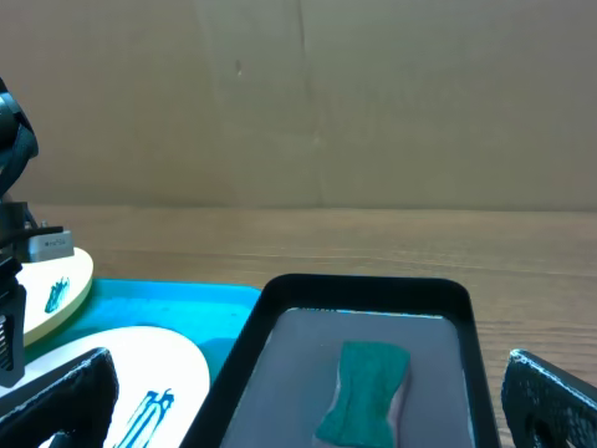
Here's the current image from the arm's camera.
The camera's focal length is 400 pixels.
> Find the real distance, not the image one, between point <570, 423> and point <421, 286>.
308 mm
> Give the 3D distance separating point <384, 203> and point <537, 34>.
292 mm
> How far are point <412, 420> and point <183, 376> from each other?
185 mm
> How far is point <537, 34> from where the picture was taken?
468 mm
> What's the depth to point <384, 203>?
627 mm
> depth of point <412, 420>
280 mm
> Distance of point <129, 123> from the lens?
696 mm
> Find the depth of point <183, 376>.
337 mm
